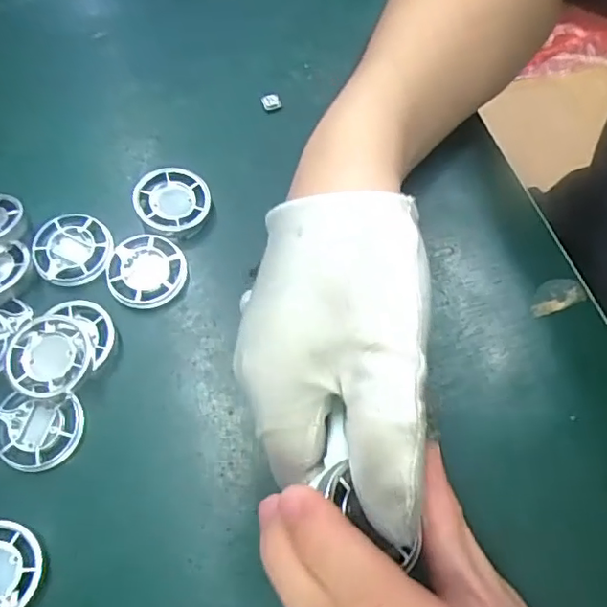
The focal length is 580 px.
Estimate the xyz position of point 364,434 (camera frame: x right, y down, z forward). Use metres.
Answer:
(0.019, 0.042, 0.184)

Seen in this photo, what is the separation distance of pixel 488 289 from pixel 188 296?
0.156m

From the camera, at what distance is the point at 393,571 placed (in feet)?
0.521

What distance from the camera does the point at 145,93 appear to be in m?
0.349

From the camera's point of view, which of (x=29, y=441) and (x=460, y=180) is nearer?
(x=29, y=441)

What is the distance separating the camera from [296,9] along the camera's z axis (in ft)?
1.242

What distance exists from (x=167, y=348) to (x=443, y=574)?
0.538ft

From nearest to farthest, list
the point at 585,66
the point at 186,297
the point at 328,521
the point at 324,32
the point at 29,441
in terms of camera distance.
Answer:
the point at 328,521
the point at 29,441
the point at 186,297
the point at 324,32
the point at 585,66

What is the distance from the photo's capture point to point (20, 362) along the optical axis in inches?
10.41

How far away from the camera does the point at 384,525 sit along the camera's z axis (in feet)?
0.578

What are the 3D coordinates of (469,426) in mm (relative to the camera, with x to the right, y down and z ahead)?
(82, 61, 286)

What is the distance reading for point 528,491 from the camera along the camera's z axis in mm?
271

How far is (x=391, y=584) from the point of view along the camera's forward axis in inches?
6.10

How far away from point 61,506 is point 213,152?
20.1 centimetres

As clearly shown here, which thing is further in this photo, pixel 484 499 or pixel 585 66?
pixel 585 66

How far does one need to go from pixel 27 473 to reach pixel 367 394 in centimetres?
16.7

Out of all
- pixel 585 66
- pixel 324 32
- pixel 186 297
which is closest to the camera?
pixel 186 297

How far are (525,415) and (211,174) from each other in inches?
8.22

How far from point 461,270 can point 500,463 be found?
0.099 m

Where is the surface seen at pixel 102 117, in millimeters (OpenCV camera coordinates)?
(-118, -110, 342)

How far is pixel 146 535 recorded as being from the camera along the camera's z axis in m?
0.271

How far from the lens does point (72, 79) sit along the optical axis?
353 mm
